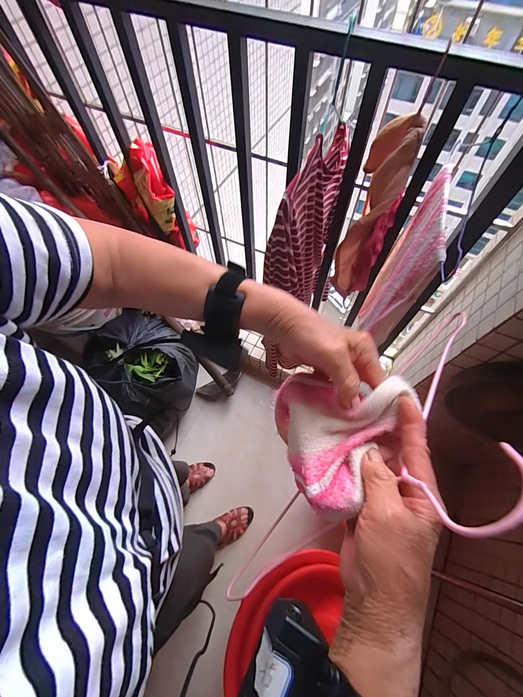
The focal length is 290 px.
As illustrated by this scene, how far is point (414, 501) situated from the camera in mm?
205

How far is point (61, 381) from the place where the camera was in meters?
0.205

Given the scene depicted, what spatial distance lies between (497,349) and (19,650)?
75.4 cm

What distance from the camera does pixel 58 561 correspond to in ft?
0.552

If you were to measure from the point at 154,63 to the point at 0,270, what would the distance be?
1712mm

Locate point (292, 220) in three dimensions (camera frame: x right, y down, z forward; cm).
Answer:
(4.7, -19.7, 45.1)

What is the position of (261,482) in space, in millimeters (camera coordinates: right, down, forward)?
(-1, 525, 1154)

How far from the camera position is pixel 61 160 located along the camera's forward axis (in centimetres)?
86.9

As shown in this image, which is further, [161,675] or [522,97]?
[161,675]

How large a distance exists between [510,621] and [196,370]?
1122mm

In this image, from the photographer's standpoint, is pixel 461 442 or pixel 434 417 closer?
pixel 434 417

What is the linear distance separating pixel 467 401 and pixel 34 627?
84.9 cm

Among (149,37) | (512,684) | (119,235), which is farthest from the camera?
(149,37)

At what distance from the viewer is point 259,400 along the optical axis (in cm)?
130.8

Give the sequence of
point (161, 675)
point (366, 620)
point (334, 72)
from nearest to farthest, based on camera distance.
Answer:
point (366, 620) < point (334, 72) < point (161, 675)

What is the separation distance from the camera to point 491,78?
0.395m

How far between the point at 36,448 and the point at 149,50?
1796 mm

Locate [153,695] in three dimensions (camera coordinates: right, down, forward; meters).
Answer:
(-0.338, 1.082, 0.917)

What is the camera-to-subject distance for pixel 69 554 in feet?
0.570

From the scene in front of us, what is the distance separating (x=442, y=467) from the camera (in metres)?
1.170

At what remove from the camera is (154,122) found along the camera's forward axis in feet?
2.362

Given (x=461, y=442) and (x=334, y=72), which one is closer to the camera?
(x=334, y=72)

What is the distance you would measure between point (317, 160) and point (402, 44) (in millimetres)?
170
